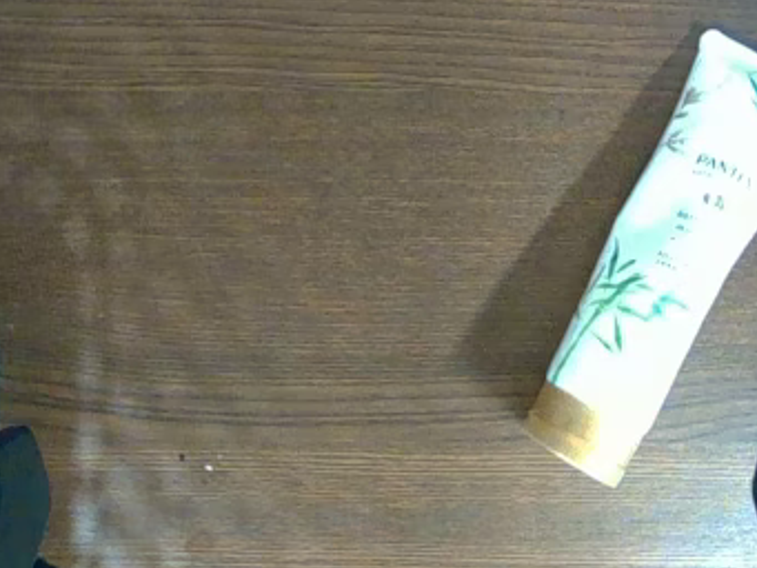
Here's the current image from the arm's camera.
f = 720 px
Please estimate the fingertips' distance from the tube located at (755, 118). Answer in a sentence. The distance from the fingertips to the tube located at (755, 118) is 0.299m.
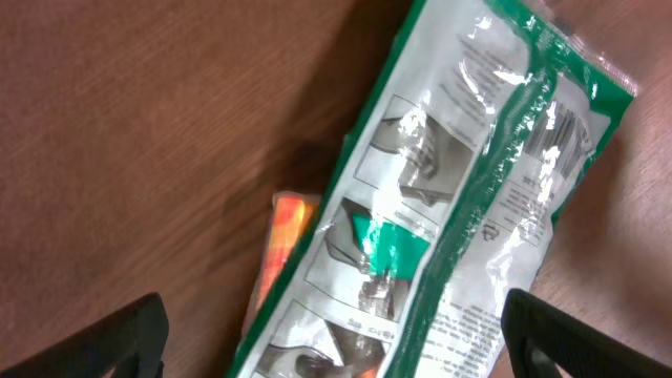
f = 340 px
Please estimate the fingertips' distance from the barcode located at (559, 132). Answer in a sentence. The distance from the fingertips to the barcode located at (559, 132) is 0.151m.
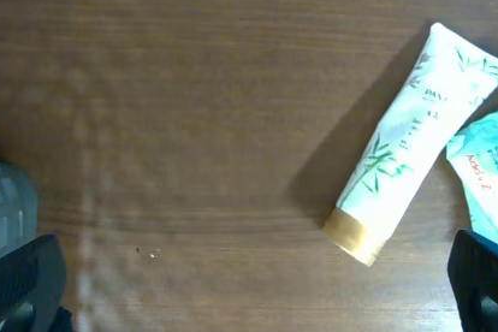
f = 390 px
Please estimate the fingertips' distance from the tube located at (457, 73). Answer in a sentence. The distance from the fingertips to the tube located at (457, 73) is 0.298m.
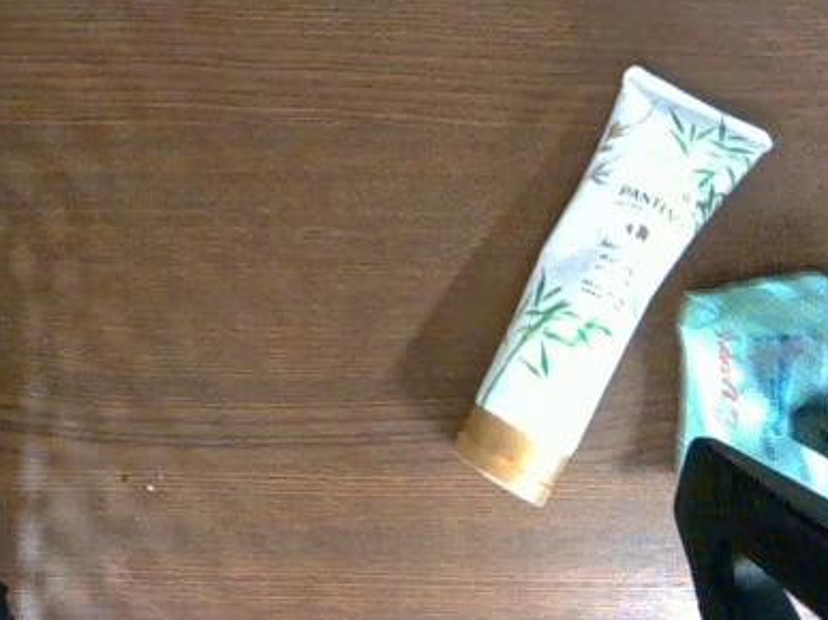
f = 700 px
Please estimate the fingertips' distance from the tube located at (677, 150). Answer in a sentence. The distance from the fingertips to the tube located at (677, 150) is 0.300m.
